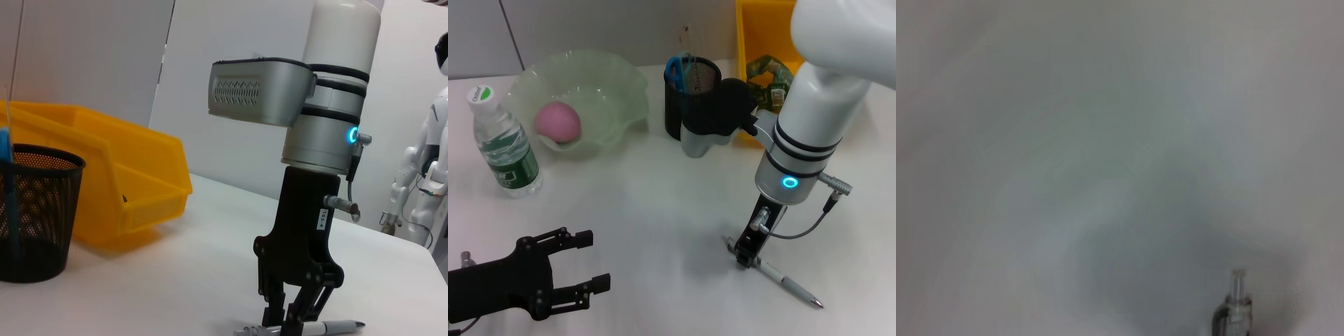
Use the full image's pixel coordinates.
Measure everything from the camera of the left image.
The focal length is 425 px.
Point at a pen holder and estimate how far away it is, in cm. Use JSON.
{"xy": [35, 209], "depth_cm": 36.3}
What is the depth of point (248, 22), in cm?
83.1
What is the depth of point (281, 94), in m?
0.282
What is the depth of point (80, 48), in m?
0.628
